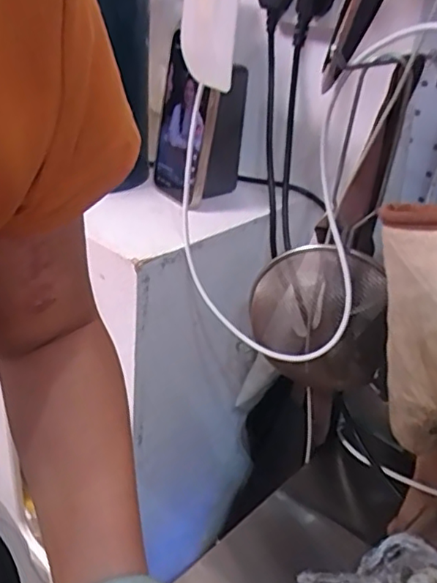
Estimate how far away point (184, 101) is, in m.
0.57
